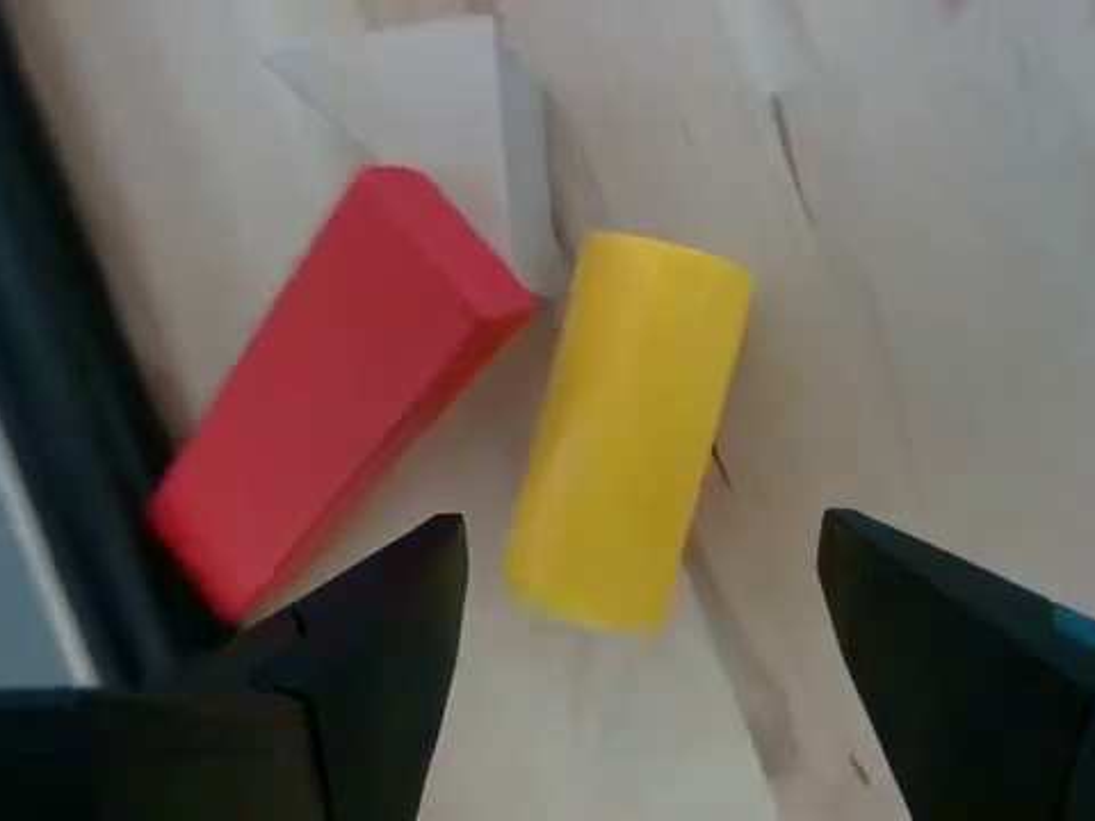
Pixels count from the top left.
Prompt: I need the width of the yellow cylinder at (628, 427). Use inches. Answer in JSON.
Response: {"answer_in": 1.1}

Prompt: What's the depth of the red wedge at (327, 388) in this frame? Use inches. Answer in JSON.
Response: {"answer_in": 4.5}

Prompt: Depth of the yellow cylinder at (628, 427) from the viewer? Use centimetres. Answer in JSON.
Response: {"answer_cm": 11.2}

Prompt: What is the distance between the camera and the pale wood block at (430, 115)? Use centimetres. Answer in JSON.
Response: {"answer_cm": 11.2}

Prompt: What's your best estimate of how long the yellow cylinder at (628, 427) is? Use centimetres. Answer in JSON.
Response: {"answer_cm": 5.9}

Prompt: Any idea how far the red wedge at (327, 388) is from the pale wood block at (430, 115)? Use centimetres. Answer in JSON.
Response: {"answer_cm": 4.5}

